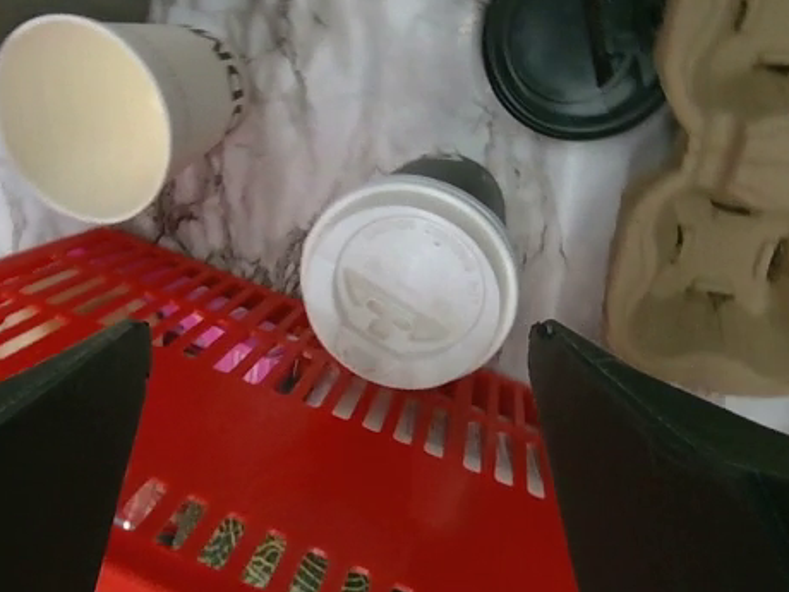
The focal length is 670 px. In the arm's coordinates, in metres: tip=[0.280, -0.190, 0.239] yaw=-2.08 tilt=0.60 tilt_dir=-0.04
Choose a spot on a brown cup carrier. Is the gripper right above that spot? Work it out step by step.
Brown cup carrier: at (757, 251)
Going straight down, the gripper lands at: (438, 201)
Offset right in the picture ≈ 0.135 m
Offset up in the picture ≈ -0.039 m
Picture right, in the arm's axes = (cos(yaw), sin(yaw)) = (cos(-2.08), sin(-2.08)) = (-0.487, -0.873)
Picture up, in the arm's axes = (-sin(yaw), cos(yaw)) = (0.873, -0.487)
Move = offset right × picture right + offset up × picture up = 0.135 × (-0.487, -0.873) + (-0.039) × (0.873, -0.487) = (-0.100, -0.099) m
Goal = tip + move = (0.280, -0.190) + (-0.100, -0.099) = (0.180, -0.289) m
Length of the move = √((-0.100)² + (-0.099)²) = 0.141 m
Lined up (within 0.02 m)? 0.141 ≥ 0.02, so no
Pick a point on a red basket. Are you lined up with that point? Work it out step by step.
Red basket: at (417, 493)
Going straight down, the gripper lands at: (438, 201)
Offset right in the picture ≈ -0.001 m
Offset up in the picture ≈ -0.116 m
Picture right, in the arm's axes = (cos(yaw), sin(yaw)) = (cos(-2.08), sin(-2.08)) = (-0.487, -0.873)
Picture up, in the arm's axes = (-sin(yaw), cos(yaw)) = (0.873, -0.487)
Move = offset right × picture right + offset up × picture up = -0.001 × (-0.487, -0.873) + (-0.116) × (0.873, -0.487) = (-0.101, 0.057) m
Goal = tip + move = (0.280, -0.190) + (-0.101, 0.057) = (0.179, -0.133) m
Length of the move = √((-0.101)² + 0.057²) = 0.116 m
Lined up (within 0.02 m)? 0.116 ≥ 0.02, so no
